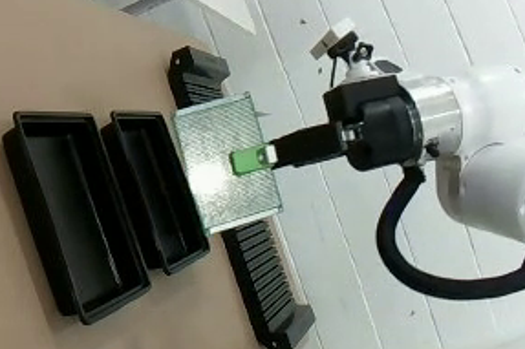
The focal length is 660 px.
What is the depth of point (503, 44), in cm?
191.0
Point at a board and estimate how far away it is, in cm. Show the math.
Location: (222, 154)
Endpoints: (209, 103), (244, 224)
Span in the image = √((244 − 209)² + (224 − 103)²) = 126 px
Real span ≈ 11.6 cm
Depth = focal length × real span ÷ span in the image = 660 × 11.6 ÷ 126 = 60.8 cm
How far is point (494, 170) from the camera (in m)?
0.61
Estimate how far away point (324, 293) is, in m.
2.15
